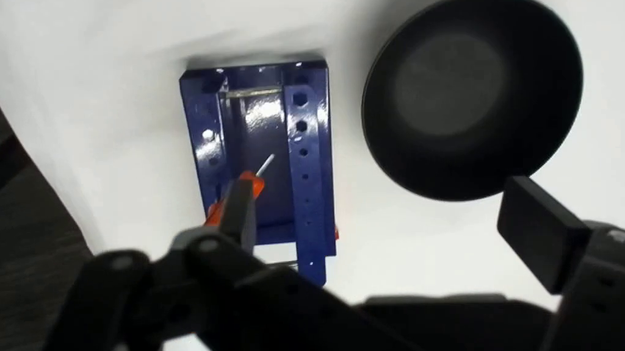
Q: How far away from the viewer does the spot at (165, 96) sit?
A: Close to 37.2 cm.
Q: The spot at (513, 54) or the spot at (428, 203), farther from camera?
A: That would be the spot at (428, 203).
Q: Estimate how far from the lens the spot at (399, 75) is.
A: Roughly 37.7 cm from the viewpoint.
Q: How much distance lies between the spot at (165, 96) and the spot at (489, 189), point to point?
A: About 28.1 cm apart.
Q: The spot at (623, 45) is how far from the camera?
A: About 38.4 cm from the camera.
Q: Distance of the spot at (521, 84) from the lens?
A: The spot at (521, 84) sits about 37.4 cm away.
